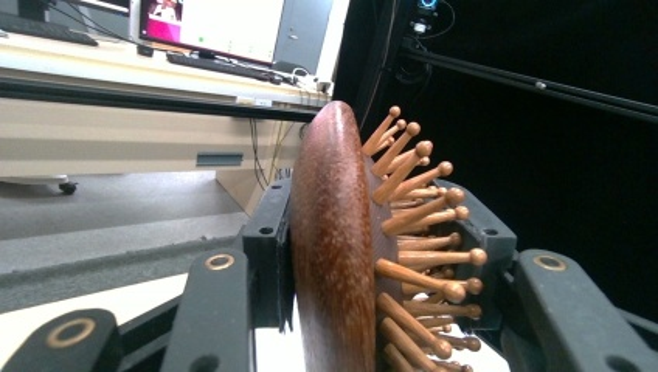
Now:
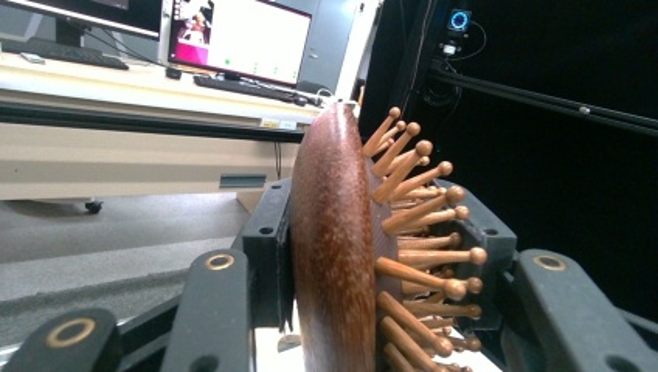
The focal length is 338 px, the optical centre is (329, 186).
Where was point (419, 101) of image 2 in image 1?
[391, 79]
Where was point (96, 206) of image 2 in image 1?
[71, 187]
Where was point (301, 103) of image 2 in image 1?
[277, 81]
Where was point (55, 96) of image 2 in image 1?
[20, 71]
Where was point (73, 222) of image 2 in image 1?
[47, 203]
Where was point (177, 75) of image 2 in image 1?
[149, 52]
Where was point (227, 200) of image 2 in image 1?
[206, 180]
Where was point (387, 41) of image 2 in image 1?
[359, 18]
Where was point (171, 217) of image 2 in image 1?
[149, 198]
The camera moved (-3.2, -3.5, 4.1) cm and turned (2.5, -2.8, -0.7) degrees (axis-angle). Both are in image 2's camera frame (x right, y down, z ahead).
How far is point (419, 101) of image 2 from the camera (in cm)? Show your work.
Same point in image 1: (391, 79)
Lens distortion: small
Corrected for the turn = (391, 79) rotated by (-2.5, 2.8, 0.7) degrees = (409, 95)
Disparity in x = 409 - 419 = -10 px
Pixels from centre = 409 - 329 = 80 px
Depth = (focal length * move right - pixels from centre * move ahead) / disparity = (338 * (-3.2) - 80 * 4.1) / (-10) = (-1081.6 - 328) / (-10) = -1409.6 / (-10) = 141.0 cm
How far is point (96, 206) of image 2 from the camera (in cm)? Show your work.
Same point in image 1: (71, 187)
Lens distortion: small
Corrected for the turn = (71, 187) rotated by (-2.5, 2.8, 0.7) degrees = (96, 199)
Disparity in y = 199 - 206 = -7 px, too small to triangulate
Depth by eye: about 161.1 cm
